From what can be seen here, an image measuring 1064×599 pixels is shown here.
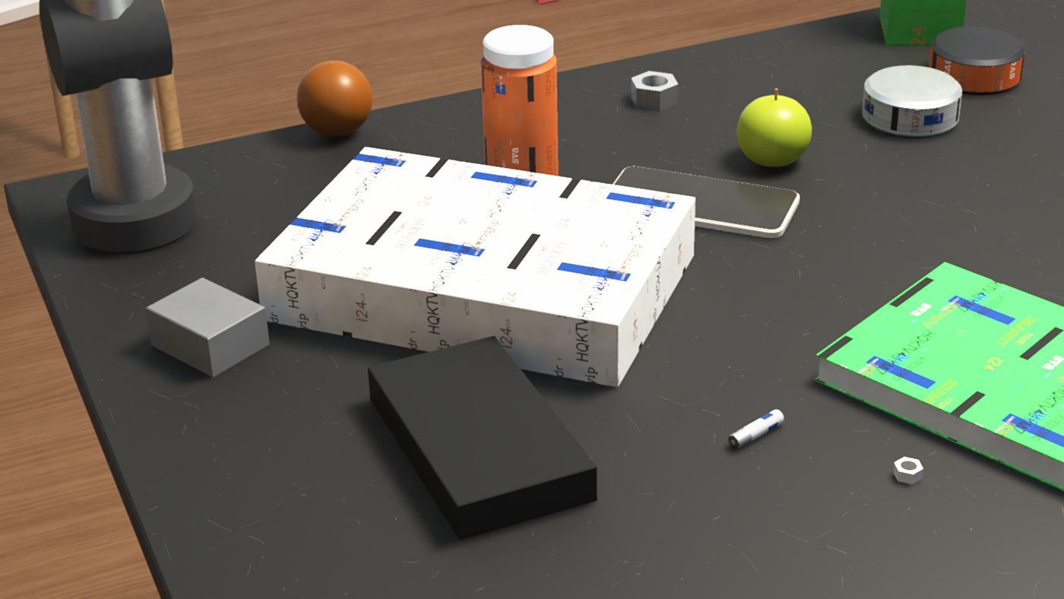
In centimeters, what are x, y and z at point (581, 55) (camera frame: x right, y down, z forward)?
(9.3, -46.2, 344.6)

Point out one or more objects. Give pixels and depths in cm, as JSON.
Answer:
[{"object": "nut", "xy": [654, 91], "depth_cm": 164.0}]

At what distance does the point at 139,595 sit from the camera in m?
2.15

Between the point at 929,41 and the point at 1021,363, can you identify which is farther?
the point at 929,41

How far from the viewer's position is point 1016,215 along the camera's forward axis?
1.47 metres

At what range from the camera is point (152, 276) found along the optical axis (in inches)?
55.83

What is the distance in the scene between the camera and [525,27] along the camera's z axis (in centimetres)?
148.8

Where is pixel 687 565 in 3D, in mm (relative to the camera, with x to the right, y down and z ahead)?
(95, 162, 1109)

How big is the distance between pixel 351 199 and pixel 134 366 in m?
0.22

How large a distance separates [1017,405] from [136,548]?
1320 mm

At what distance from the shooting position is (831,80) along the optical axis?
1.70m

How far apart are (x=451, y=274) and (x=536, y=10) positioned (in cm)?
240.0

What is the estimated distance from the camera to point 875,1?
3.64 m

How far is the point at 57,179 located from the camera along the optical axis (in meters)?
1.56

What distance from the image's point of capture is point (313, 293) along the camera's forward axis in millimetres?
1327

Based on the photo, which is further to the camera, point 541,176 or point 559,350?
point 541,176

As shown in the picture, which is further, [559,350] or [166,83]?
[166,83]

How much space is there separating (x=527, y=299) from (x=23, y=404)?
1412 mm
